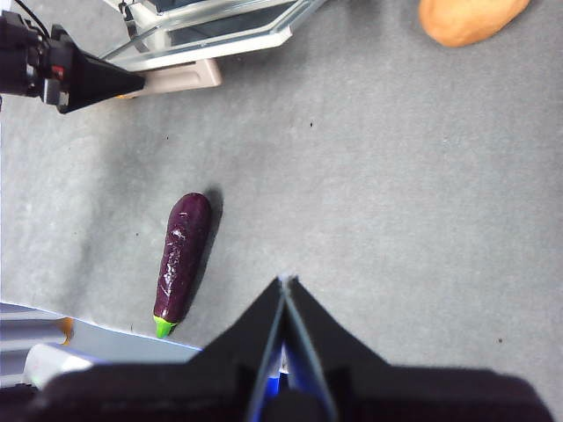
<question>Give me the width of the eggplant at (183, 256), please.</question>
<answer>4 centimeters</answer>
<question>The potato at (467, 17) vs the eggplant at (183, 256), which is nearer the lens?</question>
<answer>the potato</answer>
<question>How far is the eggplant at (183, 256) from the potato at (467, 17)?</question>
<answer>35 centimeters</answer>
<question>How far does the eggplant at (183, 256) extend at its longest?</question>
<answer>17 centimeters</answer>
